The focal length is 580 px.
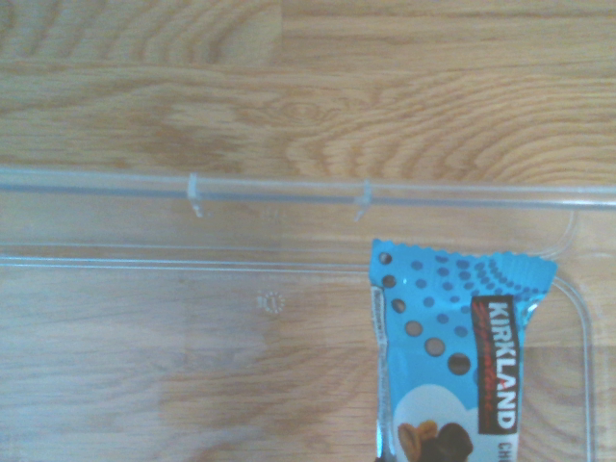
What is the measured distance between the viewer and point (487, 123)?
0.708ft

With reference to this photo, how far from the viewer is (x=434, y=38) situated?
0.217 meters

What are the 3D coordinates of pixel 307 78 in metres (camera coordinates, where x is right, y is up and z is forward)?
(-0.001, 0.053, 0.211)

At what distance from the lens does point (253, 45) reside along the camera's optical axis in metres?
0.211

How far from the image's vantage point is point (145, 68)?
20.7 cm

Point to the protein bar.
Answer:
(452, 355)

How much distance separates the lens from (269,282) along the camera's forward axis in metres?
0.202

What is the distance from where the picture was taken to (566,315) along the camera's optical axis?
8.30 inches

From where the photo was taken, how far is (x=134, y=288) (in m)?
0.198

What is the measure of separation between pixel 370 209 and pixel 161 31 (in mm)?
97

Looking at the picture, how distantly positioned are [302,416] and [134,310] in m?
0.067

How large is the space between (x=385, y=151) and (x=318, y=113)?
0.028 metres

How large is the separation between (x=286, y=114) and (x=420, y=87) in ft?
0.165

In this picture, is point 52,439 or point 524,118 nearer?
point 52,439

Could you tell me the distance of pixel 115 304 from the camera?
0.197m

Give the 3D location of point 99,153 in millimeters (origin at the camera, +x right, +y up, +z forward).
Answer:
(-72, 25, 202)
